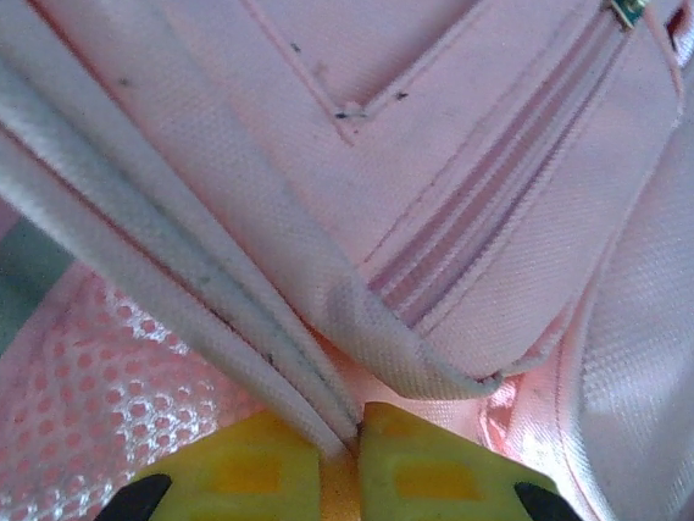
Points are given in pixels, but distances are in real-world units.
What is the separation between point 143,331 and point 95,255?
0.040 meters

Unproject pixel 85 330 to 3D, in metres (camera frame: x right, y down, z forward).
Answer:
(-0.052, 0.014, 0.093)

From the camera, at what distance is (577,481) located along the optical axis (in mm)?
113

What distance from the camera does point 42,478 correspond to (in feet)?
0.280

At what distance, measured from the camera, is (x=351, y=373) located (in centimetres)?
8.9

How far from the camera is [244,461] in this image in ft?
0.231

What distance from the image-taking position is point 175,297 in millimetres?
64

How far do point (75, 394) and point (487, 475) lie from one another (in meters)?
0.076

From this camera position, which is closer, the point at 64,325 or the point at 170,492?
the point at 170,492

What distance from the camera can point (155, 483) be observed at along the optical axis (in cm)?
6.1

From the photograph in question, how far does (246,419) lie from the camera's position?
81 millimetres

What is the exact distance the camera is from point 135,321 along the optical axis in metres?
0.095

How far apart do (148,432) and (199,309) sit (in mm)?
40

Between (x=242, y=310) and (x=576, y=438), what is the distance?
89 millimetres

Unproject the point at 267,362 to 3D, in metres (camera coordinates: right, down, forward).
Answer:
(-0.012, 0.015, 0.072)

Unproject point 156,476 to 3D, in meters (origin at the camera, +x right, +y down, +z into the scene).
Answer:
(-0.026, 0.029, 0.063)

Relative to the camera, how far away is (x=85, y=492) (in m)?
0.087

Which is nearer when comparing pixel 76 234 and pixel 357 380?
pixel 76 234

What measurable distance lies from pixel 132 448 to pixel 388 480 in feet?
0.177
